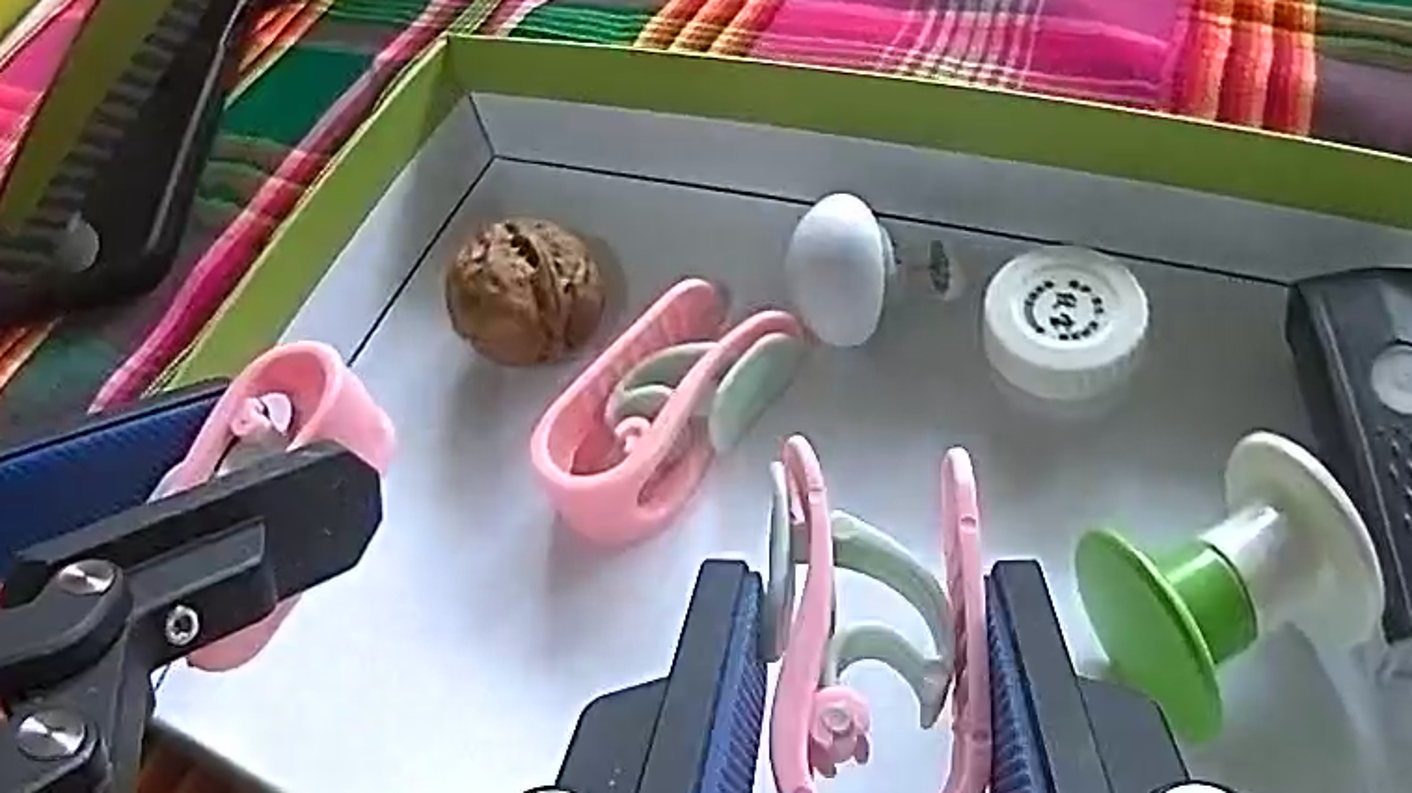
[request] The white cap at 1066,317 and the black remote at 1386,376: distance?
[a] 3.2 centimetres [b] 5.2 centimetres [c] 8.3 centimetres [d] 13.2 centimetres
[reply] [b] 5.2 centimetres
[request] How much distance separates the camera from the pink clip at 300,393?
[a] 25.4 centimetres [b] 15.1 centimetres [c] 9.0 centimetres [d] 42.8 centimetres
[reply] [b] 15.1 centimetres
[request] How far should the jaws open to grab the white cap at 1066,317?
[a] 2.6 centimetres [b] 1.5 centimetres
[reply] [a] 2.6 centimetres
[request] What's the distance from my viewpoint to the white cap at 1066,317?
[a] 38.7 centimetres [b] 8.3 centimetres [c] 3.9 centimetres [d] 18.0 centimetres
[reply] [d] 18.0 centimetres
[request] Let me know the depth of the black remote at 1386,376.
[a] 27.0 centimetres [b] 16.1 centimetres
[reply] [b] 16.1 centimetres
